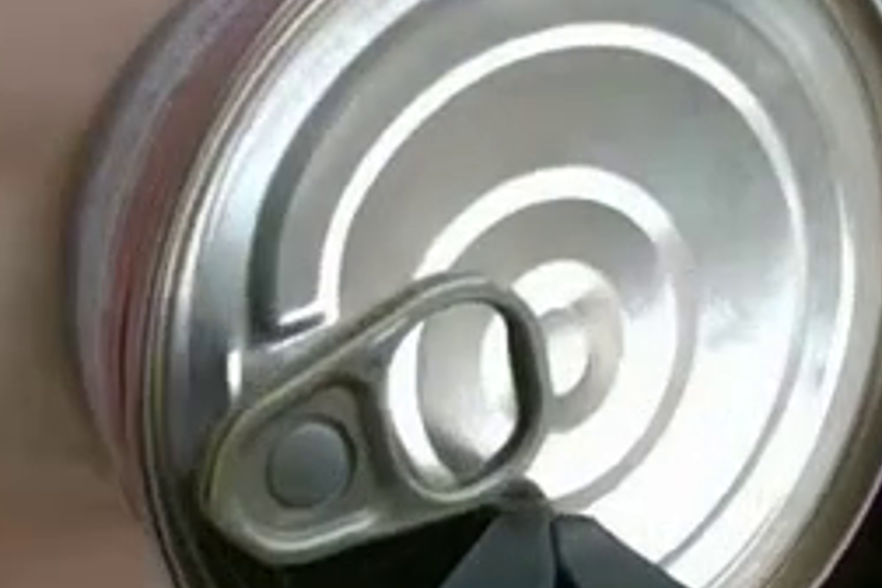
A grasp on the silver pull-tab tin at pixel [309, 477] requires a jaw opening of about 2 centimetres.
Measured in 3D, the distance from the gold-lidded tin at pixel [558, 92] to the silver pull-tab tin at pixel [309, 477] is 5 centimetres.
